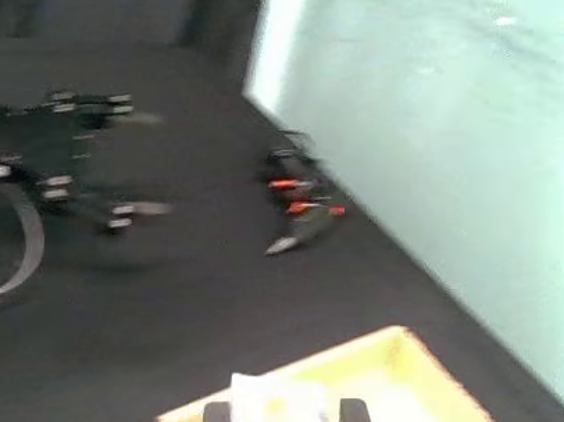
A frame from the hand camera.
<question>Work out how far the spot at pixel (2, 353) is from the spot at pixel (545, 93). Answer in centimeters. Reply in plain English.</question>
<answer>As the crow flies, the spot at pixel (2, 353) to the spot at pixel (545, 93) is 69.0 cm.</answer>
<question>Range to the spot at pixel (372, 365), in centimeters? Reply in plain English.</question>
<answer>Relative to the camera, the spot at pixel (372, 365) sits at a depth of 42.3 cm.</answer>
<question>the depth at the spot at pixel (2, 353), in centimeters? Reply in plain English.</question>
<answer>The spot at pixel (2, 353) is at a depth of 33.9 cm.</answer>
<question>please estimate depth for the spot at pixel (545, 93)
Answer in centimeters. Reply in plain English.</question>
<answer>From the viewpoint of this photo, the spot at pixel (545, 93) is 72.7 cm away.</answer>
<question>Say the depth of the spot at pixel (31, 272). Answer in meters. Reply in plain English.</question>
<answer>Relative to the camera, the spot at pixel (31, 272) sits at a depth of 0.398 m.</answer>
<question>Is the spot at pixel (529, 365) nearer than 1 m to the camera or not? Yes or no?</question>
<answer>Yes.</answer>
